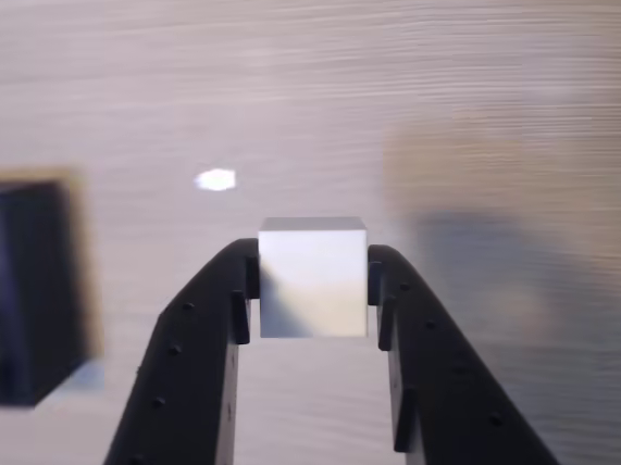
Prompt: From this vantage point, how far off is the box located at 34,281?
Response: Looks like 0.210 m.

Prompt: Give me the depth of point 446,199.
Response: Maybe 0.199 m.

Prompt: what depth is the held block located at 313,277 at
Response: The depth is 0.118 m.

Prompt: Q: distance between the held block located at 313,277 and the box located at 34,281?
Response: Around 0.181 m, point to point.

